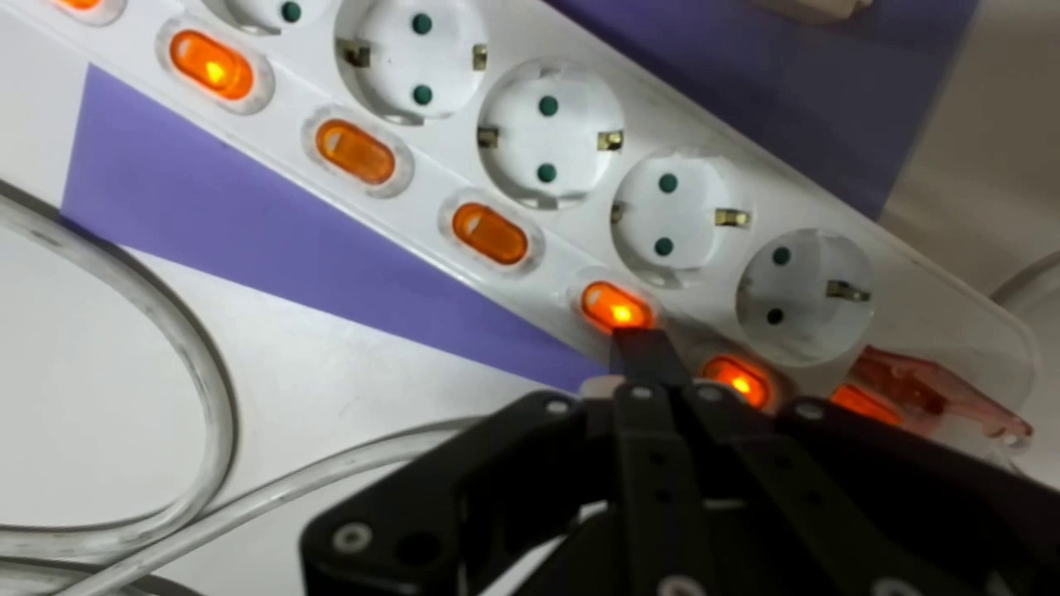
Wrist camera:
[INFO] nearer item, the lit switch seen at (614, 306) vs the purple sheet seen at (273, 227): the lit switch
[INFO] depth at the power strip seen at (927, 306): 17.2 centimeters
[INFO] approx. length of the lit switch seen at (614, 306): 2.0 centimeters
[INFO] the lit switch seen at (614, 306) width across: 1.2 centimeters
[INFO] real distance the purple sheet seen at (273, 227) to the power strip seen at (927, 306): 20.2 centimeters
